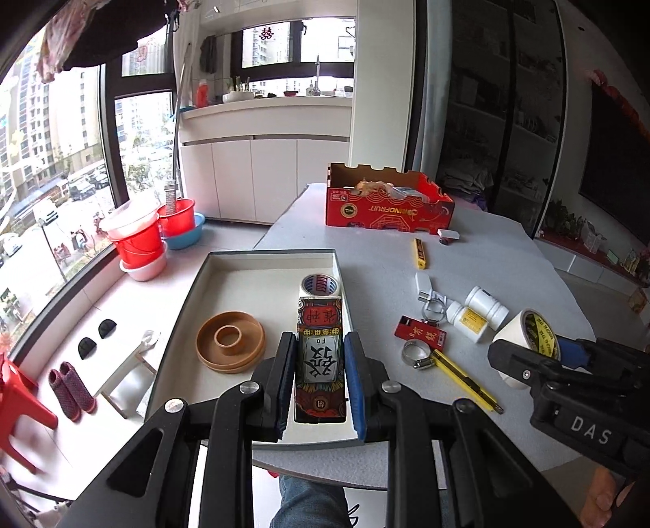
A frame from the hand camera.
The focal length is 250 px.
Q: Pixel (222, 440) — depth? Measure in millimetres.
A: ~53mm.
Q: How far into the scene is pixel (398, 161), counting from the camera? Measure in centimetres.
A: ~104.0cm.
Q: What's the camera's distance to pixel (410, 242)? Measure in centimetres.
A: ~50.1cm.
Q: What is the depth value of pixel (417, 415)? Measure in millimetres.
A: ~63mm.
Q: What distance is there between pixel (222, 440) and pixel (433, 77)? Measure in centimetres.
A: ~119.1cm.
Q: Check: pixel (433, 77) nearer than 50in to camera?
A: Yep.
